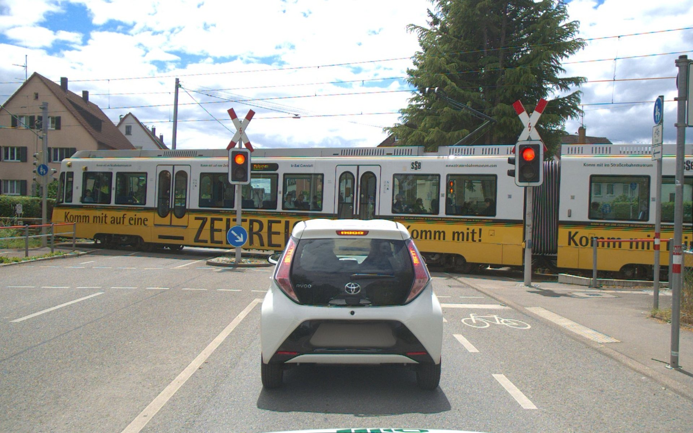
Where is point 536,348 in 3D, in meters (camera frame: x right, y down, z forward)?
(2.16, 1.52, 6.84)

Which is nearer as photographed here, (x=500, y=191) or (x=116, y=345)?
(x=116, y=345)

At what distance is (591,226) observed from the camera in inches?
628

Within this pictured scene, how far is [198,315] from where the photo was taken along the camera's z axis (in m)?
8.74

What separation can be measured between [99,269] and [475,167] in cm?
1088

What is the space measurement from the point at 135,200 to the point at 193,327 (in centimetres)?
1526

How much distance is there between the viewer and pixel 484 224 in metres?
17.0

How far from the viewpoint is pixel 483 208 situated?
17038 millimetres

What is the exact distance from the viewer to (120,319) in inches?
328

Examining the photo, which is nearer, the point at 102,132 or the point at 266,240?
the point at 266,240

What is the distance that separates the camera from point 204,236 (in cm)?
2064

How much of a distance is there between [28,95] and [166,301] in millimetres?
51082

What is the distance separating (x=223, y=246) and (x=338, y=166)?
200 inches

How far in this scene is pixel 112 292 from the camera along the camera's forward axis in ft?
36.8

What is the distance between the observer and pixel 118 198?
75.6ft

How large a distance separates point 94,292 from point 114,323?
3.40m

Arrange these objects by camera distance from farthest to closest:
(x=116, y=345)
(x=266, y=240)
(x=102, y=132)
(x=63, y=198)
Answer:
(x=102, y=132)
(x=63, y=198)
(x=266, y=240)
(x=116, y=345)

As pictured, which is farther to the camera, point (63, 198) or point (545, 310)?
point (63, 198)

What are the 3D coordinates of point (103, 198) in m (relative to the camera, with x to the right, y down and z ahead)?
(-9.59, -0.51, 22.45)

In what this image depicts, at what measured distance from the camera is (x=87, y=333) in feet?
24.2

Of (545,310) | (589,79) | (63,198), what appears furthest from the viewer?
(589,79)

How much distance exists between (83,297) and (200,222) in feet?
34.2

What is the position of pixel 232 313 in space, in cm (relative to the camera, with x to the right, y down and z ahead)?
(-183, 147, 893)
